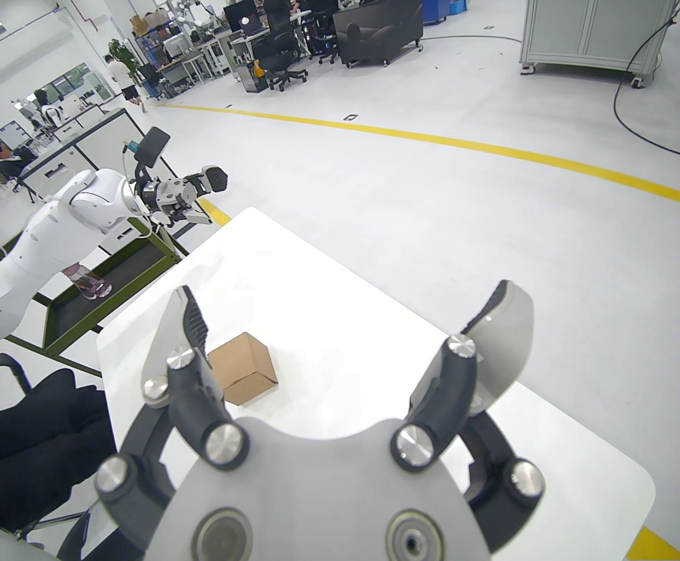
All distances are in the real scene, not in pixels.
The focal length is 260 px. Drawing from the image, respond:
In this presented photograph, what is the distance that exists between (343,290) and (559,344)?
91.7cm

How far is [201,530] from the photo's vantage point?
4.1 cm

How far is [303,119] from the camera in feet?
8.109

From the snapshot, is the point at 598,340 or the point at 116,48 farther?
the point at 116,48

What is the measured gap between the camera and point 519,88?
199.9 cm

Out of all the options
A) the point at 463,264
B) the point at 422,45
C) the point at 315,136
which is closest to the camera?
the point at 463,264

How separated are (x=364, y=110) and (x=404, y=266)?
1774 millimetres

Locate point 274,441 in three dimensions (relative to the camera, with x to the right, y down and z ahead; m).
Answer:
(-0.014, 0.041, 0.057)

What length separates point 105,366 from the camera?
0.583 m

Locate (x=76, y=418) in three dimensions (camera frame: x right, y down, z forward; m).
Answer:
(-0.729, 0.435, 0.635)

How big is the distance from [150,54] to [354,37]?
344.8 cm

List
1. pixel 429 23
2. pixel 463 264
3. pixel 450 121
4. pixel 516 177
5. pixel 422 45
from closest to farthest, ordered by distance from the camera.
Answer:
pixel 463 264 → pixel 516 177 → pixel 450 121 → pixel 422 45 → pixel 429 23

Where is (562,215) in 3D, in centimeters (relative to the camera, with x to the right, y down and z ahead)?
(114.2, -24.5, 120.1)

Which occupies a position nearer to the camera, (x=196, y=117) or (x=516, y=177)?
(x=516, y=177)

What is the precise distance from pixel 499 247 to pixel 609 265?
448 millimetres

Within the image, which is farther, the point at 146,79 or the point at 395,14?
the point at 146,79

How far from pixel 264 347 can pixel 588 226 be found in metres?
1.545

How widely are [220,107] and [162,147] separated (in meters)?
3.560

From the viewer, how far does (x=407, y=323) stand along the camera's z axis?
0.456 m

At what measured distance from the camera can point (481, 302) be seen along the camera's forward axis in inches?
41.57

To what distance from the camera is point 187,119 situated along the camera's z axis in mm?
3255

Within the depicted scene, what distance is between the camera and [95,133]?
121.0 cm

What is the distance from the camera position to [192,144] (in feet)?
8.952
